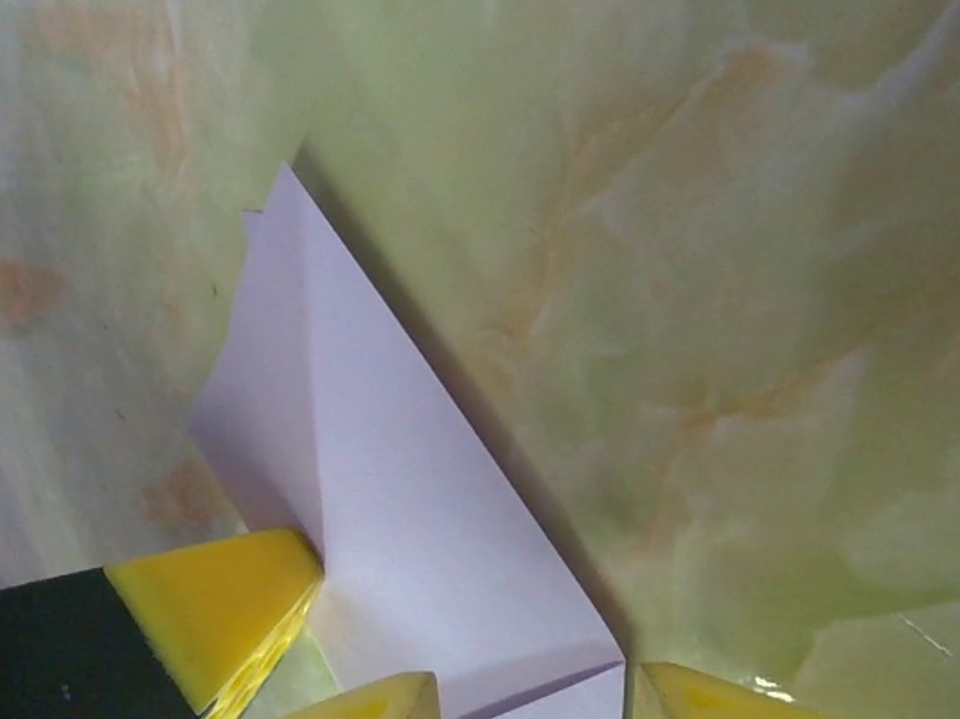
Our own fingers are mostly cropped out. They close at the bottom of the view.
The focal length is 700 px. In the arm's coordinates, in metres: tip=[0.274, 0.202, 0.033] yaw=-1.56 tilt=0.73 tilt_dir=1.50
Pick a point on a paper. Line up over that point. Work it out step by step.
Paper: pixel (331, 434)
Spot straight below the gripper: (625, 622)
Error right in the picture ~ -0.070 m
Error up in the picture ~ 0.015 m
Picture right, in the arm's axes = (cos(yaw), sin(yaw)) = (cos(-1.56), sin(-1.56)) = (0.011, -1.000)
Picture up, in the arm's axes = (-sin(yaw), cos(yaw)) = (1.000, 0.011)
Move = error right * picture right + error up * picture up = -0.070 * (0.011, -1.000) + 0.015 * (1.000, 0.011) = (0.014, 0.070) m
Target = tip + move = (0.274, 0.202) + (0.014, 0.070) = (0.288, 0.272) m
Length of the move = sqrt(0.014**2 + 0.070**2) = 0.071 m
Already lined up (within 0.02 m)? 0.071 >= 0.02, so no
